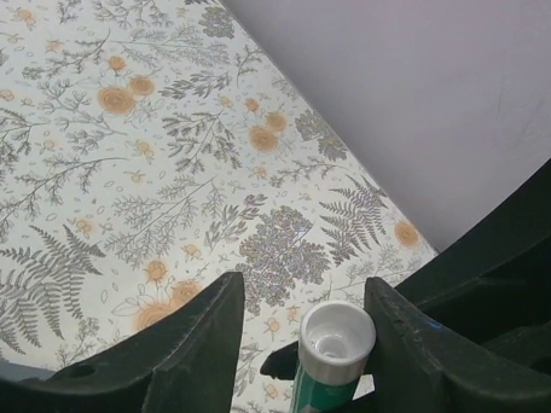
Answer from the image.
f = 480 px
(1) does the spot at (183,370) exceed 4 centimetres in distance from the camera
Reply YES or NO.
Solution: YES
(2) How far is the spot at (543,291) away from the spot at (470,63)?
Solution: 48.4 centimetres
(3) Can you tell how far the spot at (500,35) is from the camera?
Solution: 51.8 centimetres
